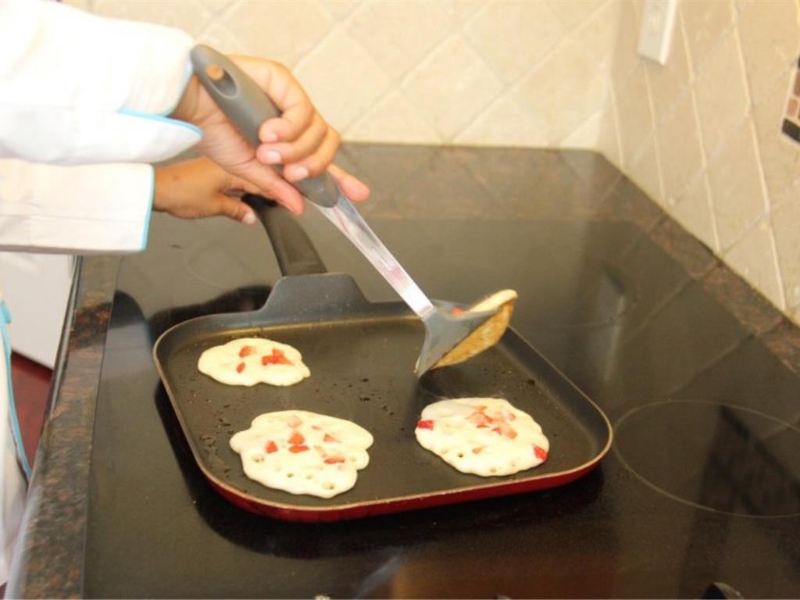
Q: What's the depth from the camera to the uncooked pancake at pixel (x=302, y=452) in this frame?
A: The uncooked pancake at pixel (x=302, y=452) sits about 1030 millimetres away.
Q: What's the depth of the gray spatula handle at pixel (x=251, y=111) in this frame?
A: The gray spatula handle at pixel (x=251, y=111) sits about 1033 millimetres away.
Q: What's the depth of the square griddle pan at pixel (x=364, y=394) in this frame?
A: The square griddle pan at pixel (x=364, y=394) sits about 1133 millimetres away.
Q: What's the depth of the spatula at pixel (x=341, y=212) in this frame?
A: The spatula at pixel (x=341, y=212) sits about 1125 millimetres away.
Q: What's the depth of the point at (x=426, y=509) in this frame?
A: The point at (x=426, y=509) sits about 995 millimetres away.
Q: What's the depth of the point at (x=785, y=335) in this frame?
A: The point at (x=785, y=335) sits about 1261 millimetres away.
